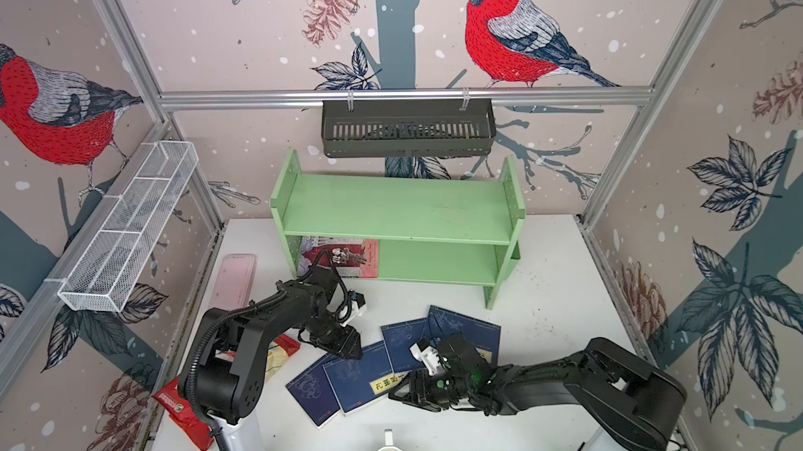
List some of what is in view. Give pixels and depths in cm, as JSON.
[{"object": "white wire mesh tray", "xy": [114, 254], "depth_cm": 74.4}, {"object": "black hanging slotted basket", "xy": [351, 127], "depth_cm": 95.3}]
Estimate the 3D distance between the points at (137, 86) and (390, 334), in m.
0.827
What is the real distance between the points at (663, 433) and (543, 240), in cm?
78.6
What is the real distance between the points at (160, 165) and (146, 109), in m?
0.141
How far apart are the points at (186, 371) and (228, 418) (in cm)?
8.2
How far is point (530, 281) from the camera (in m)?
1.082
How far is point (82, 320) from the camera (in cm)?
73.5
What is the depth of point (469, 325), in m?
0.978
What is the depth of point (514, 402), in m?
0.641
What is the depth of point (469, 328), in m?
0.972
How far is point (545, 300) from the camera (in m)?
1.055
